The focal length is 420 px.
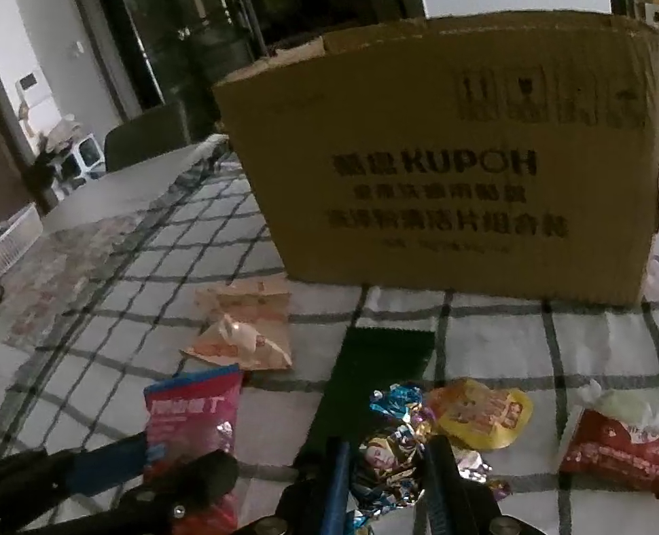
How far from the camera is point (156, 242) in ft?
1.54

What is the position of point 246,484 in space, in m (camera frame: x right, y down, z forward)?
(-0.043, 0.103, 0.183)

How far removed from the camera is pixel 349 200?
0.757ft

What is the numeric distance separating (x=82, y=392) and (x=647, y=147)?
39.7 cm

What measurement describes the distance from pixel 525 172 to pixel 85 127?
2488mm

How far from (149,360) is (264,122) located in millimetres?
189

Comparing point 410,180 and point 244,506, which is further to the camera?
point 410,180

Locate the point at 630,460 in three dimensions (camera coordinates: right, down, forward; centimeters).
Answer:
(11.3, 7.0, 11.6)

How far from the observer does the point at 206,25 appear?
1.58m

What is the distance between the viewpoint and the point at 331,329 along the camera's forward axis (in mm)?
253

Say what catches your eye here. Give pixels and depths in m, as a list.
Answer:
- red packet (625, 455): 0.118 m
- yellow pouch (482, 415): 0.156 m
- large cardboard box (448, 160): 0.187 m
- dark green packet (373, 377): 0.203 m

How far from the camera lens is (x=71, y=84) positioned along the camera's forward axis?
6.082 ft

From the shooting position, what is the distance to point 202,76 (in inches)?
69.57

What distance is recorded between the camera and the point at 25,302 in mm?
527

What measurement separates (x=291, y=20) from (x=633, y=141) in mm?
1729

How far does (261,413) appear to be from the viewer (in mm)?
216

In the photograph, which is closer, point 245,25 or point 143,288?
point 143,288

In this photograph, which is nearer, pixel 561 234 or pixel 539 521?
pixel 539 521
